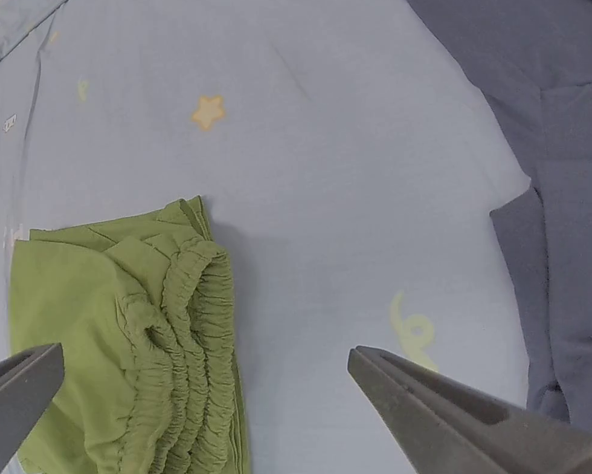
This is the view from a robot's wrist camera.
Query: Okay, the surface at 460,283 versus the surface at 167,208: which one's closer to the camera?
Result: The surface at 460,283.
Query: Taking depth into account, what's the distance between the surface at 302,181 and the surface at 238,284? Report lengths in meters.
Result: Approximately 0.087 metres.
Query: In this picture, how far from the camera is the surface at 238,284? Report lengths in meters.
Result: Approximately 0.226 metres.
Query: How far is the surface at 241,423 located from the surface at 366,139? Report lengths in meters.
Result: Approximately 0.214 metres.
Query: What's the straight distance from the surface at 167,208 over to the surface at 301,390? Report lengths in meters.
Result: Approximately 0.163 metres.
